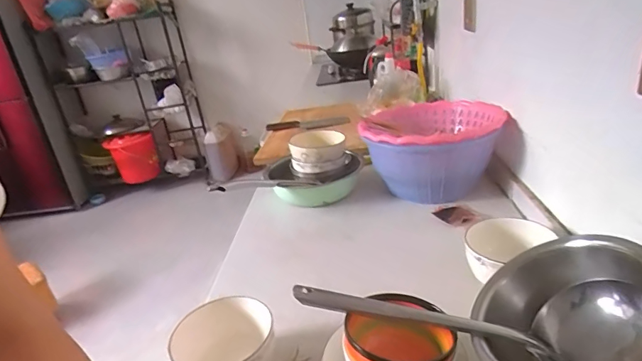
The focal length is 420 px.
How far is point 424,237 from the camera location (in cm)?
83.9

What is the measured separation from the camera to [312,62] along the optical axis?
2451 mm

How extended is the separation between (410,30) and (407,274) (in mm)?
939

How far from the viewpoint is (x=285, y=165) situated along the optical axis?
105.7cm

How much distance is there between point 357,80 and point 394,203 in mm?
1196

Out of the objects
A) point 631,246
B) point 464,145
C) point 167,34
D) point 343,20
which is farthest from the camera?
point 167,34

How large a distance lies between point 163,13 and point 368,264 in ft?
7.931

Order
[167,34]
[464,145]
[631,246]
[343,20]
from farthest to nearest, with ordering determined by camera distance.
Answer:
[167,34] > [343,20] > [464,145] > [631,246]

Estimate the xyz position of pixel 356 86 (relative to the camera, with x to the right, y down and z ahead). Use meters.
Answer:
(0.174, -0.456, 2.055)

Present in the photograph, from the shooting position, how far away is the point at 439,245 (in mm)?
805

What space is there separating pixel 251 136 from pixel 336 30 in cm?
97.7

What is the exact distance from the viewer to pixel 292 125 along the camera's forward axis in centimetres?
145.4

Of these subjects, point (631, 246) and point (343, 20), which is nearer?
point (631, 246)

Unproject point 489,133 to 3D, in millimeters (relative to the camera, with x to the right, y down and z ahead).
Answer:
(325, -91, 818)

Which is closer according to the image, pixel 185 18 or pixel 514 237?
pixel 514 237

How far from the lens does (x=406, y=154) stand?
83.7cm

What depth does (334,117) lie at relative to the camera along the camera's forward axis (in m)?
1.491

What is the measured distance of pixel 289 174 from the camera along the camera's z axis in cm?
103.3

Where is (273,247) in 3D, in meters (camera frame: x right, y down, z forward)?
(-0.098, 0.137, 0.869)

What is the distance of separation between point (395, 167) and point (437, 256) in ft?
0.654

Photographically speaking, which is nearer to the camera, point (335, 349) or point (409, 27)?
point (335, 349)

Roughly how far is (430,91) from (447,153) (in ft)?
2.470

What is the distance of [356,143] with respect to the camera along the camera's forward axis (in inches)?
50.42
